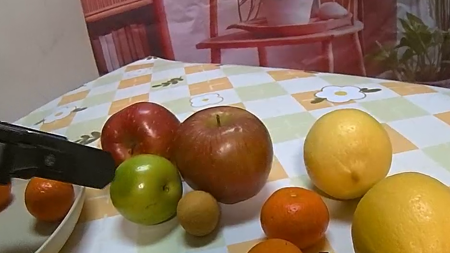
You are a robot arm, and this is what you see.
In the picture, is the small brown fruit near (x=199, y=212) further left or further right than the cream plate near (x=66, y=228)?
right
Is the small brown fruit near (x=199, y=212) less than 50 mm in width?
yes
